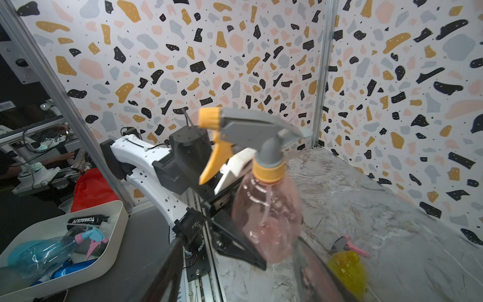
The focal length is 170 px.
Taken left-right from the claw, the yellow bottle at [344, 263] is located 25 centimeters to the right.
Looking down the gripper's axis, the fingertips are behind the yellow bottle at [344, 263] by 18 centimeters.
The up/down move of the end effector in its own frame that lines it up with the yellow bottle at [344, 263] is 31 centimeters down.
